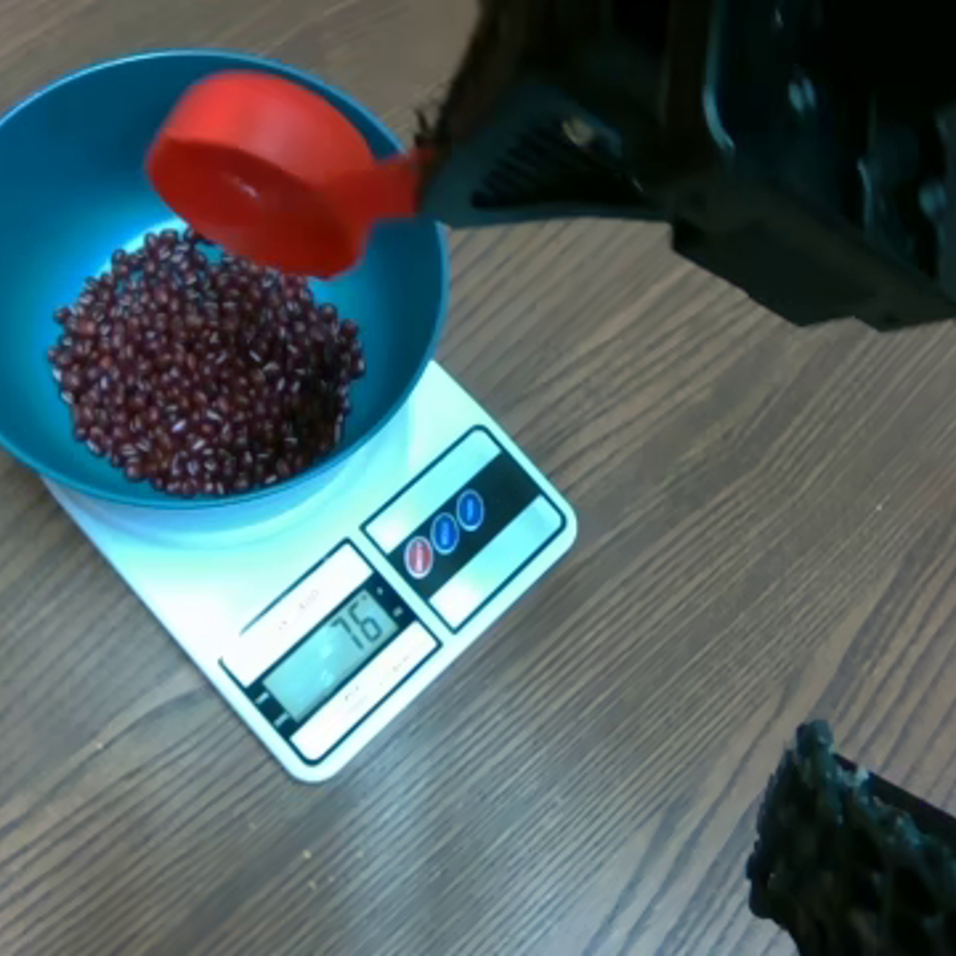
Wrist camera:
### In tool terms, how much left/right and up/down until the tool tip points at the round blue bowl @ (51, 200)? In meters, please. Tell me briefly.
0.12 meters left and 0.03 meters up, then it's aligned.

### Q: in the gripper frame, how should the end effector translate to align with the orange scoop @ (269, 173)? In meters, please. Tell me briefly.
The move is 0.03 meters left and 0.05 meters up.

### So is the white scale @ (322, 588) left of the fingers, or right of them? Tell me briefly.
Left for the white scale @ (322, 588).

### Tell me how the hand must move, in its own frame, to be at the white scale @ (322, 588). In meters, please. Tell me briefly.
Go 0.02 meters left, 0.11 meters down and 0.21 meters forward.

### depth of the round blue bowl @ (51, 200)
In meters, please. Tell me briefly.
Roughly 0.32 meters from the viewpoint.

